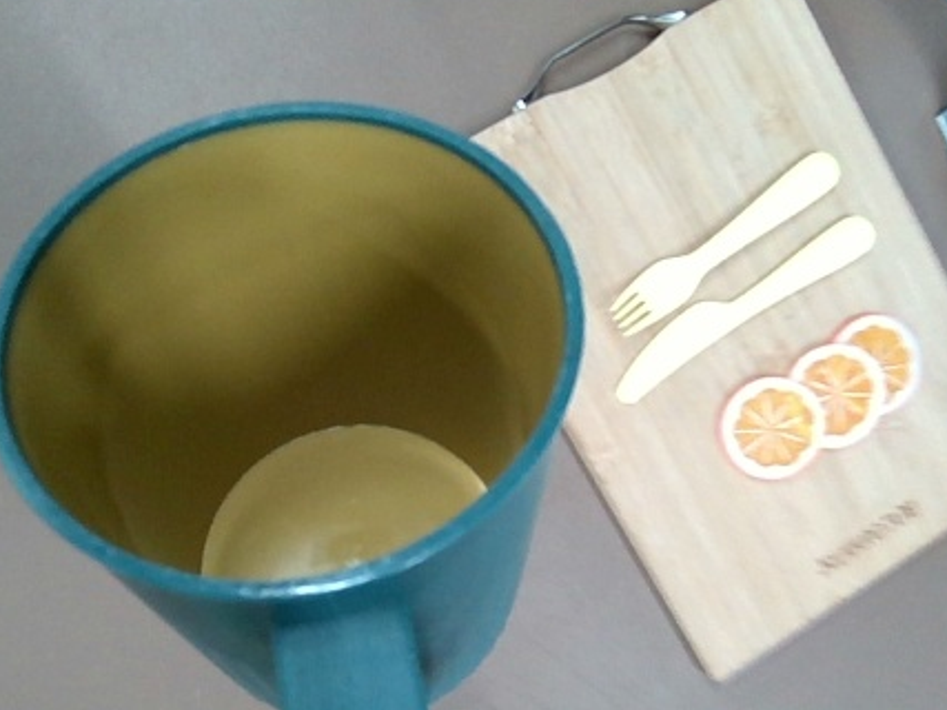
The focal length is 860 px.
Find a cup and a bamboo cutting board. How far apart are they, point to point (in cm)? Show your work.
Cup: at (282, 274), depth: about 16.0 cm
Bamboo cutting board: at (648, 154), depth: about 46.8 cm
Difference across the image: about 19.6 cm
Depth difference = 46.8 - 16.0 = 30.8 cm
Straight-line distance = sqrt(difference across the image^2 + depth difference^2) = sqrt(19.6^2 + 30.8^2) = 36.5 cm
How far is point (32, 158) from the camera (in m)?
0.438
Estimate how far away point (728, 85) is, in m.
0.474
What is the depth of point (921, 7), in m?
0.504
